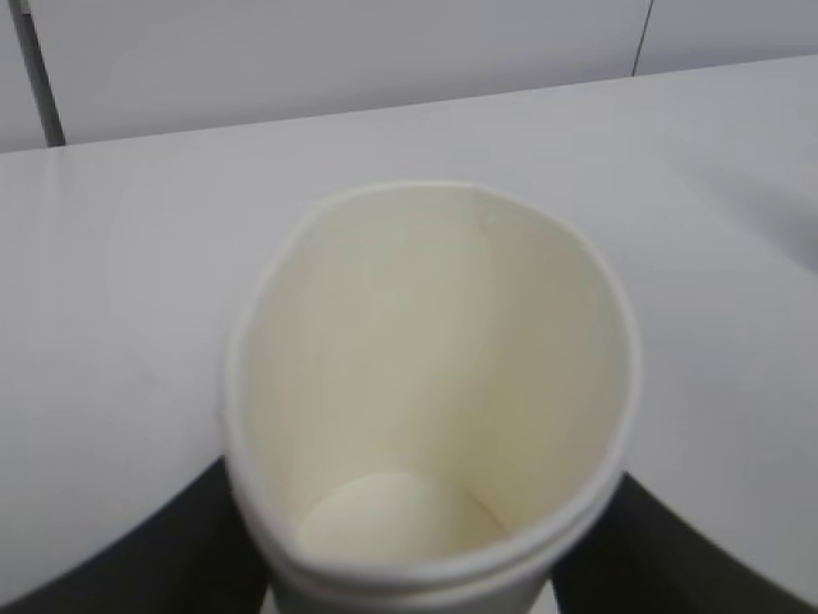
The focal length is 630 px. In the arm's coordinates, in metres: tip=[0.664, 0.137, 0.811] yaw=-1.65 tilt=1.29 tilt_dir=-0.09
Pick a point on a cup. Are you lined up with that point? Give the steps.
Cup: at (436, 371)
Spot straight below the gripper: (410, 571)
Offset right in the picture ≈ 0.004 m
Offset up in the picture ≈ 0.025 m
Picture right, in the arm's axes = (cos(yaw), sin(yaw)) = (cos(-1.65), sin(-1.65)) = (-0.079, -0.997)
Picture up, in the arm's axes = (-sin(yaw), cos(yaw)) = (0.997, -0.079)
Move = offset right × picture right + offset up × picture up = 0.004 × (-0.079, -0.997) + 0.025 × (0.997, -0.079) = (0.025, -0.006) m
New position = tip + move = (0.664, 0.137) + (0.025, -0.006) = (0.689, 0.131) m
Length of the move = √(0.025² + (-0.006)²) = 0.026 m
Lined up (within 0.02 m)? 0.026 ≥ 0.02, so no
